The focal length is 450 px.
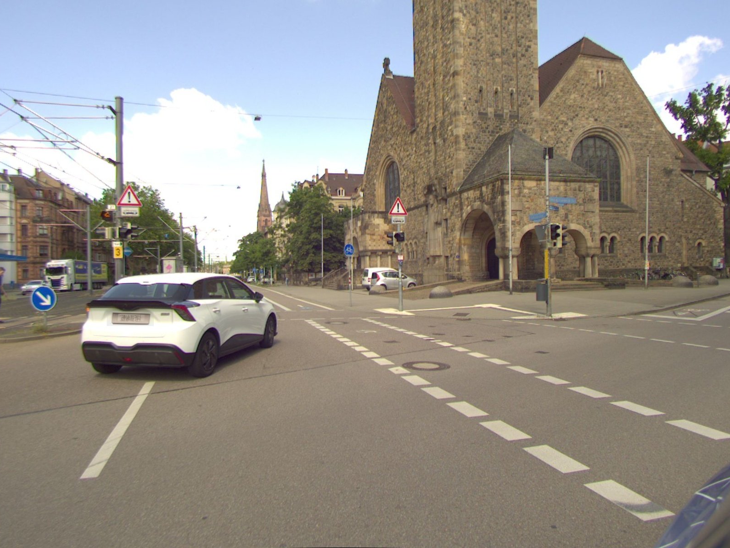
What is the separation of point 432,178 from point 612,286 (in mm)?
14986

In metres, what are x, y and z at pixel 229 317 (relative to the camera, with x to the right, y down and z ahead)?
(-2.21, 0.68, 7.30)

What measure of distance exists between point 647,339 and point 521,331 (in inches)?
105

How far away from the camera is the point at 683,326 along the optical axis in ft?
40.5

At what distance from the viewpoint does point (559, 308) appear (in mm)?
17921

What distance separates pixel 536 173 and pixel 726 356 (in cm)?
2146

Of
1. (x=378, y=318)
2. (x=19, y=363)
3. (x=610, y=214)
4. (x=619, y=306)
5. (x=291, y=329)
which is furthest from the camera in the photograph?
(x=610, y=214)

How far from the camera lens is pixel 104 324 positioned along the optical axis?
6051 millimetres

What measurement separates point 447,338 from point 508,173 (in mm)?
19077

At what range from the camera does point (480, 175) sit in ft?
98.7

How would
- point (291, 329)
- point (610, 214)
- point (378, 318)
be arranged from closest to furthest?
point (291, 329) < point (378, 318) < point (610, 214)

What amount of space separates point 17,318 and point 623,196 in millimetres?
42894

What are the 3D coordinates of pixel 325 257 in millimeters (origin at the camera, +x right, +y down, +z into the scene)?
(-4638, -1908, 53518)

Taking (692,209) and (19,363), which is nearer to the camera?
(19,363)

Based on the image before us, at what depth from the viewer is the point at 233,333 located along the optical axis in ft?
24.4

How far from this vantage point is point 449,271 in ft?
110

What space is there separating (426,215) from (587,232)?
12352 millimetres

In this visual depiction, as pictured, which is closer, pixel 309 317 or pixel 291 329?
pixel 291 329

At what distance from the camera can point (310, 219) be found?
179ft

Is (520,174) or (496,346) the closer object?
(496,346)

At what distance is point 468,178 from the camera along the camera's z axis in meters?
31.9

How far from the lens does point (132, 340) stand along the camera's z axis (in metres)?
5.91

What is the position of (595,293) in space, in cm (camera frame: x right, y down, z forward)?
(1179, 96, 2377)
